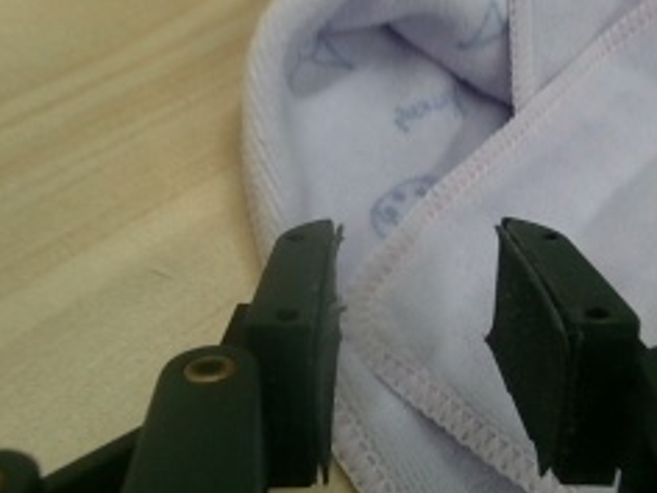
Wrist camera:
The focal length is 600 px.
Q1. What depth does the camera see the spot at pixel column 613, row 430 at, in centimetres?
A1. Maybe 7.3 cm.

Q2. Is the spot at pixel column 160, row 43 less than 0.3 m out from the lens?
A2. yes

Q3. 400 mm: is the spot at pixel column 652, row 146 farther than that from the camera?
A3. no

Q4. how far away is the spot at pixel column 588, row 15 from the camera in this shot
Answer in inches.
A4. Maybe 6.6 in.

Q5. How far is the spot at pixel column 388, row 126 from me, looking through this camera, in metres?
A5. I'd say 0.139 m.

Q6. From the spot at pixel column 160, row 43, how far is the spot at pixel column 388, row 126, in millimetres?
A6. About 58 mm.

